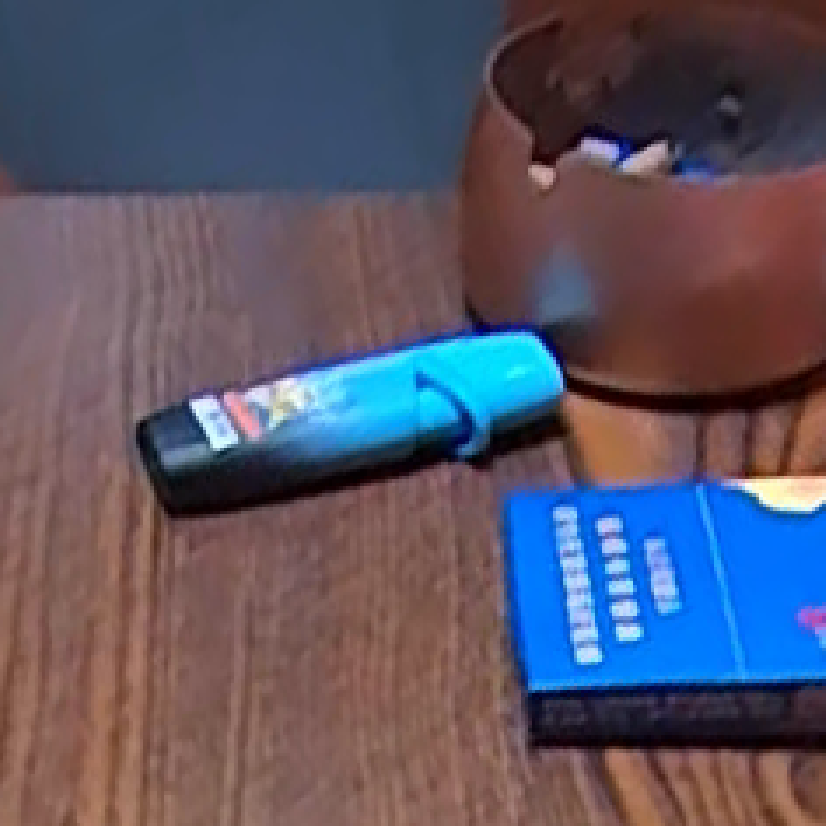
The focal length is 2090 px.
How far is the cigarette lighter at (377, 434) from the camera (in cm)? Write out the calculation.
Edge pixels: (143, 466), (562, 374)
True size: about 8.3 cm
Size in the image = sqrt((562 - 143)^2 + (466 - 374)^2) = 429 px
Depth = focal length * true size / size in the image = 2090 * 8.3 / 429 = 40.4 cm
